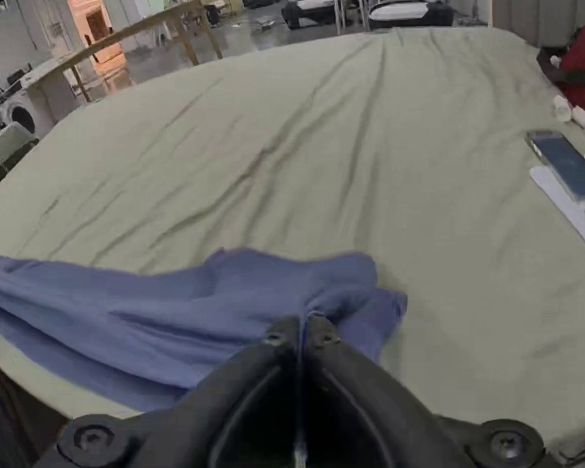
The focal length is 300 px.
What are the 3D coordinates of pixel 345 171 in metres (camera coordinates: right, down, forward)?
(0.066, -0.078, 0.362)

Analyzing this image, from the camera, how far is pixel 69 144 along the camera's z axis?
808mm

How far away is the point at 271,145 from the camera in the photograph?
1.450ft

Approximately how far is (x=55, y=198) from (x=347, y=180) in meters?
0.634

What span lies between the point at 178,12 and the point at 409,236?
2.011 m

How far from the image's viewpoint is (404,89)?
486 mm

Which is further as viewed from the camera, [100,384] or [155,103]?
[155,103]

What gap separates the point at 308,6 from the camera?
111.65 inches

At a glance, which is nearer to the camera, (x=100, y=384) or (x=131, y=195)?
(x=100, y=384)

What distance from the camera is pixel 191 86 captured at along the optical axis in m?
0.819

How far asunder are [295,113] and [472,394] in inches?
19.27

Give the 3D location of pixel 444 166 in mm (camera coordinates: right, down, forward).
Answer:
(189, -81, 329)

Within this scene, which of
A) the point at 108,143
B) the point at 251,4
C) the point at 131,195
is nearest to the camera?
the point at 131,195

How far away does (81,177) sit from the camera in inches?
22.14

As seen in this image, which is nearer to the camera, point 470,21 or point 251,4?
point 470,21

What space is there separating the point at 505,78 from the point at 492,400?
1.955 feet

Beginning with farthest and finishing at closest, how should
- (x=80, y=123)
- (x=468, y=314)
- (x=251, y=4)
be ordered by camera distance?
(x=251, y=4), (x=80, y=123), (x=468, y=314)

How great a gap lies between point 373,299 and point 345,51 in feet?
2.488

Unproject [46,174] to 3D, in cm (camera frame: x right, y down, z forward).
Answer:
(-73.2, -14.6, 67.5)

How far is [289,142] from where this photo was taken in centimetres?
43.6

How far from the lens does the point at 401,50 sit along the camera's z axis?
65.0 cm

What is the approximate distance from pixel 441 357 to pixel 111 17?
819.9 cm

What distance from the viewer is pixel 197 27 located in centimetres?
526.3
